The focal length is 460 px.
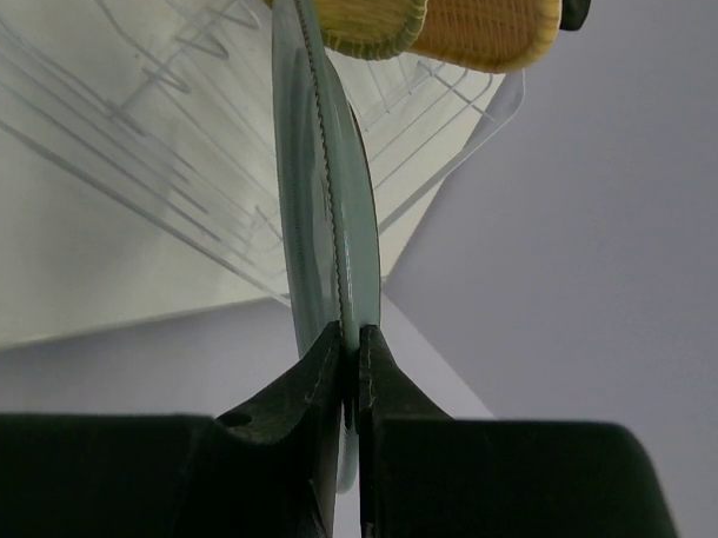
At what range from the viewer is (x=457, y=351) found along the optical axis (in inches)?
27.19

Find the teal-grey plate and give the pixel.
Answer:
(326,168)

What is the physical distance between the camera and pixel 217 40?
0.351 metres

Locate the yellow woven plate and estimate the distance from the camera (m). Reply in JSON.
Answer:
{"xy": [361, 21], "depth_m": 0.281}

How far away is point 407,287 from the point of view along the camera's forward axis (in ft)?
2.455

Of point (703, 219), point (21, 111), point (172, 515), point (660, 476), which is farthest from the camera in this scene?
point (660, 476)

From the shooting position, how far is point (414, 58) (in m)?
0.481

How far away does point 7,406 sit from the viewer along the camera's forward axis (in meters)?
0.431

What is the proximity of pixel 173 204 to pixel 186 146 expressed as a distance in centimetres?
5.9

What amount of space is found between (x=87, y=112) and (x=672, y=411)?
24.55 inches

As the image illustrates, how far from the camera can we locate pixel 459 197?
66.3cm

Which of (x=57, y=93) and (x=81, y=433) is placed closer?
(x=81, y=433)

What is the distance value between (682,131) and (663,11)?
0.126 metres

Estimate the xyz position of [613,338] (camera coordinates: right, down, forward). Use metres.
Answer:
(0.299, 0.082, 0.531)

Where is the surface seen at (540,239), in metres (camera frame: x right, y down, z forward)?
(0.232, -0.037, 0.582)

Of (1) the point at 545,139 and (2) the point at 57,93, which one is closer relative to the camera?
(2) the point at 57,93

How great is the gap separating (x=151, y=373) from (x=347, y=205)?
45.7 centimetres

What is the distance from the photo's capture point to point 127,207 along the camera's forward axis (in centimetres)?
40.5

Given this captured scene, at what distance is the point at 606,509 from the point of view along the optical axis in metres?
0.029
